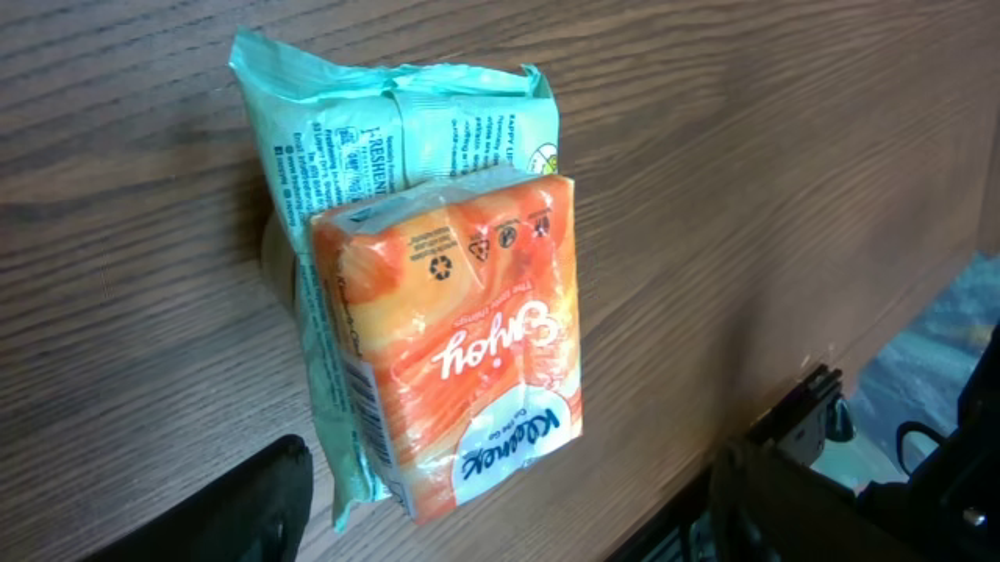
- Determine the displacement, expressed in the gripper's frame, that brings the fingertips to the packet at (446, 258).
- 0.010 metres to the left, then 0.034 metres up, then 0.018 metres forward
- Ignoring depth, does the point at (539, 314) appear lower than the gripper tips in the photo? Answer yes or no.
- No
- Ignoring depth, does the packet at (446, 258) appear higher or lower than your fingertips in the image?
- Higher
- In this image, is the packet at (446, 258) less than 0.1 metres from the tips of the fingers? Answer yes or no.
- Yes
